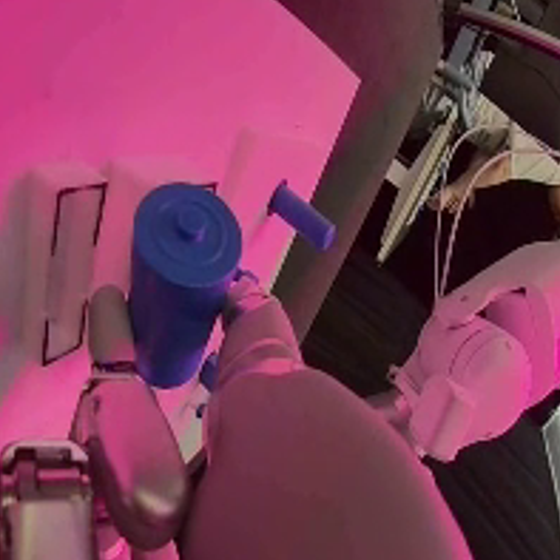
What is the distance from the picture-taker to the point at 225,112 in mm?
172

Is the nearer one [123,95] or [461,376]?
[123,95]

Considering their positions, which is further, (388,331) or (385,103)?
(388,331)

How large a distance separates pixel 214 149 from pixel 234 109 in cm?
1.8

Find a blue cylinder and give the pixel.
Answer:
(180, 268)

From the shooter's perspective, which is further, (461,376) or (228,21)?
(461,376)

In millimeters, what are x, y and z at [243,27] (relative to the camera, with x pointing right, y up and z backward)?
(-12, 86, -154)

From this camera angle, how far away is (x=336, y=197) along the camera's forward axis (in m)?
0.44

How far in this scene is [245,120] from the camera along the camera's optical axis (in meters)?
0.19

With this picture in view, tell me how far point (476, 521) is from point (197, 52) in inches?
73.64

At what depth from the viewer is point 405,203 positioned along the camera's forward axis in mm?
1670

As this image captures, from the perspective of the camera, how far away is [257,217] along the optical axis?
0.24 m

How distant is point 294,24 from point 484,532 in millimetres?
1868

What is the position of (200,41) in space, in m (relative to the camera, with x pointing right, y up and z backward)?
(-0.026, 0.073, -0.137)

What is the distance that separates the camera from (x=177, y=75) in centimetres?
13.4

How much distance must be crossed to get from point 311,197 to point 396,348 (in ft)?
5.98

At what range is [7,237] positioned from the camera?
0.09 metres

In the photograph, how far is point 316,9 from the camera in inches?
8.05
